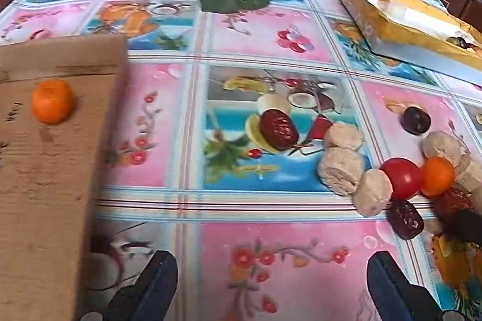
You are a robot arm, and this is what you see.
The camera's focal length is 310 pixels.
Suppose a robot must pull the cardboard tray @ (389, 38), not push it, so it lines up with the image centre. Which side of the cardboard tray @ (389, 38) should the gripper hold, left or right?
left
If this photo were cut into a left photo and a right photo, which one, right or left, would the tomato @ (405, 176) mostly fit into?
right
